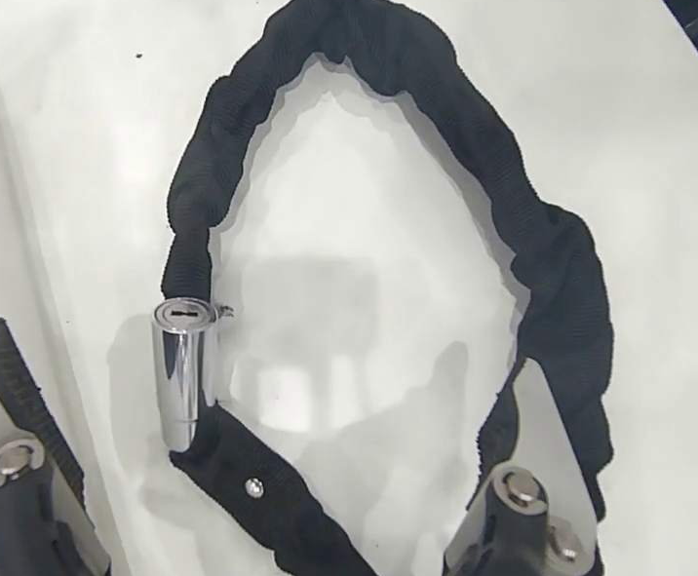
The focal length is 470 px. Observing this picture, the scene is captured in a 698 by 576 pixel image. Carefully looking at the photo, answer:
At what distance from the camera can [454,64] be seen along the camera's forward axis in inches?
6.74

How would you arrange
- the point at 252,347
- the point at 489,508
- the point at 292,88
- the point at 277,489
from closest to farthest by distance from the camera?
the point at 489,508 → the point at 277,489 → the point at 252,347 → the point at 292,88

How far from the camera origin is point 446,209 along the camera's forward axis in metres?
0.183

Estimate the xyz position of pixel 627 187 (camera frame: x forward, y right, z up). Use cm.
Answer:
(19.2, 10.3, 3.7)

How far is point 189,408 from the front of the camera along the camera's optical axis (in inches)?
5.28

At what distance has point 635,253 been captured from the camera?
0.187 metres

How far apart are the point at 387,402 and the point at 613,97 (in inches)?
5.72

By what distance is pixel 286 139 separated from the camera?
0.182 meters

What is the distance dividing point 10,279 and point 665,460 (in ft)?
0.793

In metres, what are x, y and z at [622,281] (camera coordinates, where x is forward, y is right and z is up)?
(0.185, 0.099, 0.002)

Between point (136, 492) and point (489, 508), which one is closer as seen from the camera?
point (489, 508)

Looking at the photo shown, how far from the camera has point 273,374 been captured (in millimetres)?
165

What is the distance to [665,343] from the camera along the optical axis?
0.182 m

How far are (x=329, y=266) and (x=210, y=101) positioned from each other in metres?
0.073

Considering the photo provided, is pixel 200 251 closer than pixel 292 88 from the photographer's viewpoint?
Yes

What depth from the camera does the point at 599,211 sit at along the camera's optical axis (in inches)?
7.44

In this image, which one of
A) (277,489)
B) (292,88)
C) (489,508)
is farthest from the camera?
(292,88)

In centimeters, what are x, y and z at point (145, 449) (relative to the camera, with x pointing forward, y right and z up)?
(15.4, -7.3, -5.8)

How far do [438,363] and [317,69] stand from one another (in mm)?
121

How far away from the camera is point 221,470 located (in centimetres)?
14.1

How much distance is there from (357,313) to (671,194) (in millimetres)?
126

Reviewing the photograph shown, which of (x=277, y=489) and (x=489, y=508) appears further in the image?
(x=277, y=489)

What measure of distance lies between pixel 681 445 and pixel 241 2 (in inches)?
9.25
